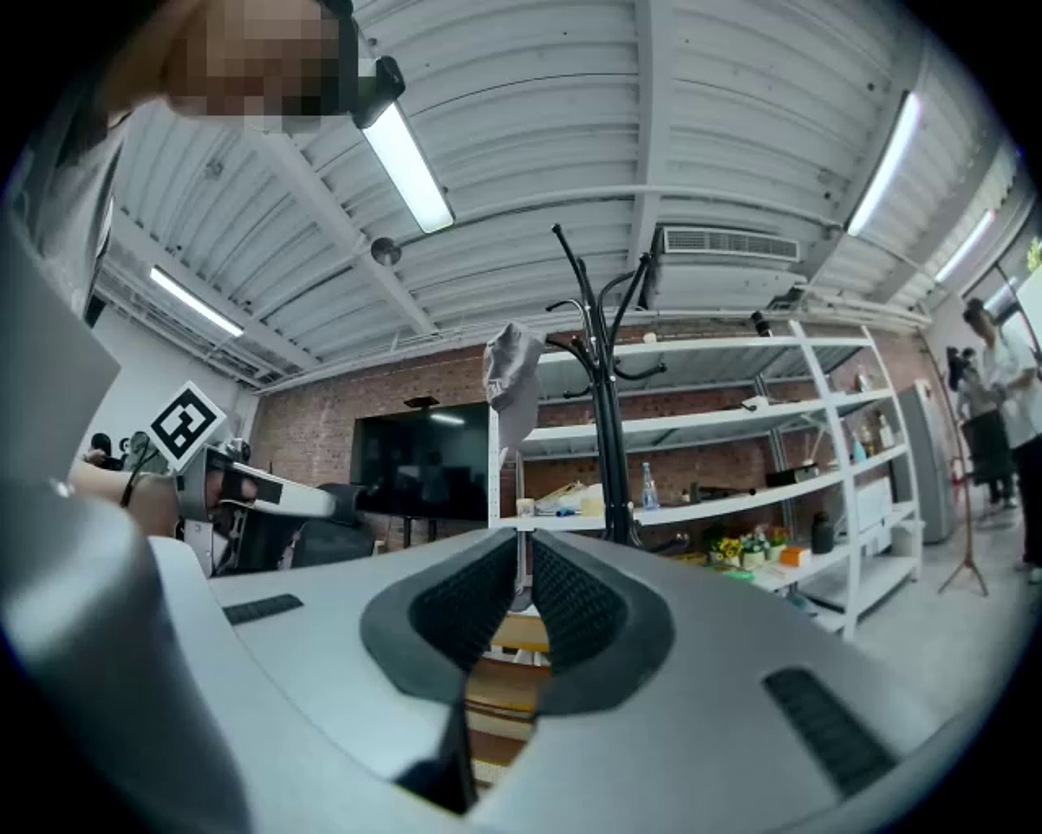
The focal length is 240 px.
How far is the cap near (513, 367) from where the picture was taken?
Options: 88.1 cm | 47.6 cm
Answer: 47.6 cm
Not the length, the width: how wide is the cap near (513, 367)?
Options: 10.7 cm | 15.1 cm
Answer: 10.7 cm
